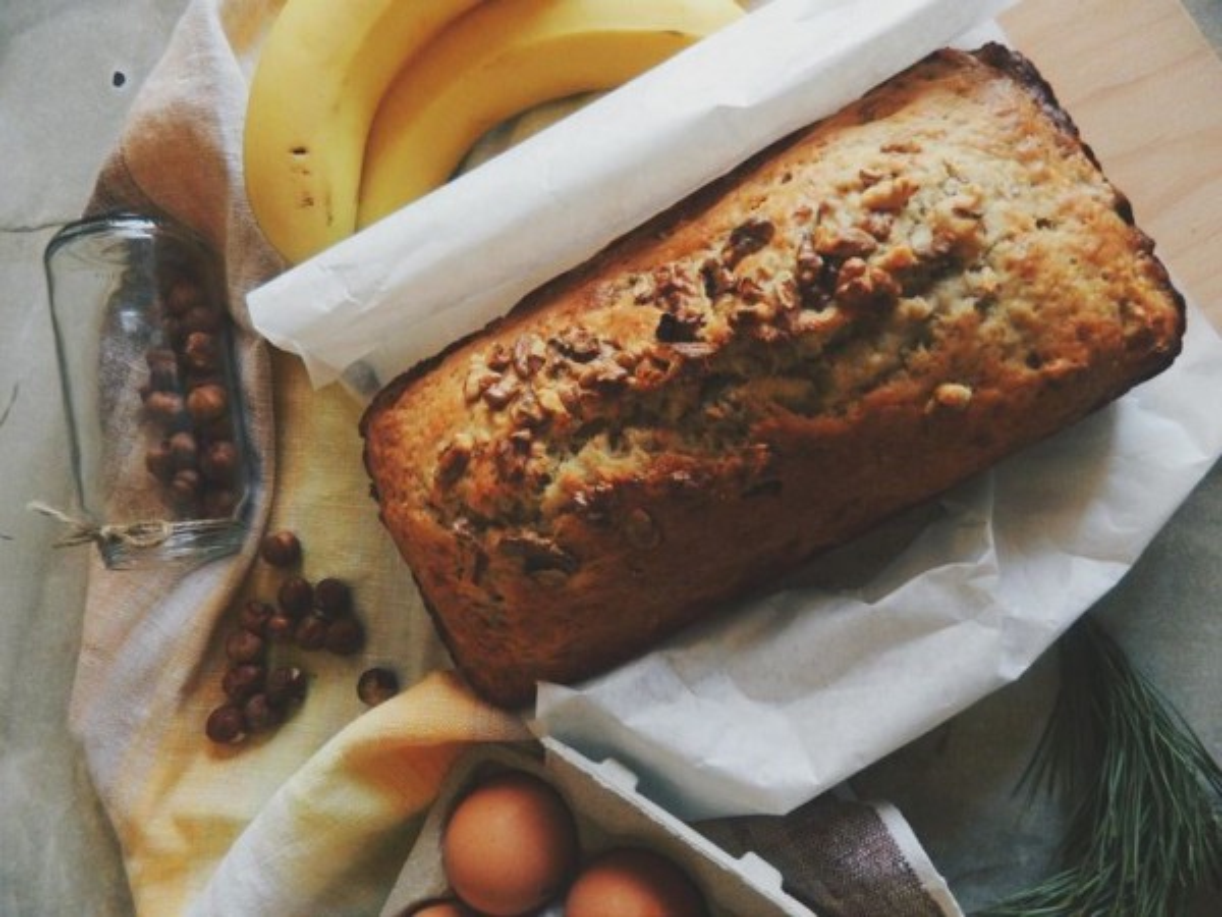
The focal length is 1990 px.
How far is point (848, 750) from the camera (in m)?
0.594
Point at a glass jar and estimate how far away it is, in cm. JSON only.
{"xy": [149, 394], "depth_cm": 65.2}
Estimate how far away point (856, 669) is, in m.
0.601
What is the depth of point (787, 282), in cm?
56.0
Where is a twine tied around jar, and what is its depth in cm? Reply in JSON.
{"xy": [145, 536], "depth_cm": 63.8}
